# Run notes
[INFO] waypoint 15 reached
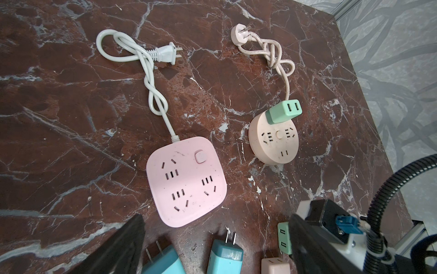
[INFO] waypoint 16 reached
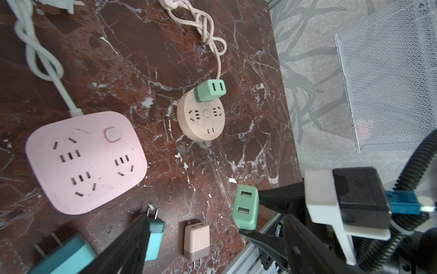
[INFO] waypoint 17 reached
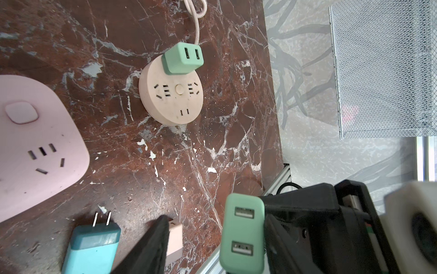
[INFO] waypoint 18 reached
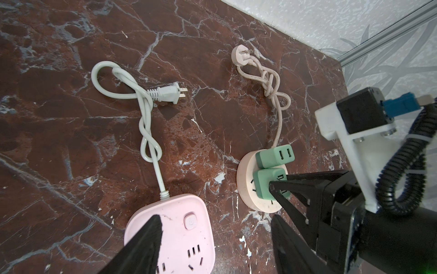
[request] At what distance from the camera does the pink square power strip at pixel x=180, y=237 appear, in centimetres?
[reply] About 18.4 cm.
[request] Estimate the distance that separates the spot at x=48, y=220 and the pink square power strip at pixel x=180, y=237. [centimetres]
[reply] About 13.6 cm.
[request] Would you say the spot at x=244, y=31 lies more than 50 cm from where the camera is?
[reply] No.
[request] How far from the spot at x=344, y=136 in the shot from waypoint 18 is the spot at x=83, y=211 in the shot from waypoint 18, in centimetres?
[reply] About 27.8 cm.
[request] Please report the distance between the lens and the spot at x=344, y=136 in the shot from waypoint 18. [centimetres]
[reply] About 13.7 cm.
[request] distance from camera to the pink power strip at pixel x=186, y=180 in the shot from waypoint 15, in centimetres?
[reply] About 20.5 cm.
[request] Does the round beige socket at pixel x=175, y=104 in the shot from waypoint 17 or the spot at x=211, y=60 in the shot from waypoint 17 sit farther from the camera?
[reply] The spot at x=211, y=60 in the shot from waypoint 17.
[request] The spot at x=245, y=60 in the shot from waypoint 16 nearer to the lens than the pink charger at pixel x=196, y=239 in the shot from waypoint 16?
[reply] No.
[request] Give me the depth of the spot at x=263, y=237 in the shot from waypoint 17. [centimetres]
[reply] About 9.1 cm.
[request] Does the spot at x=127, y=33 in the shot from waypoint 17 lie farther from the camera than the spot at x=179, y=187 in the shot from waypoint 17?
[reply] No.
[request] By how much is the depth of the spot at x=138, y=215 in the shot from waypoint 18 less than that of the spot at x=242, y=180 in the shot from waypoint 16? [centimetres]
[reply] 22.1 cm.
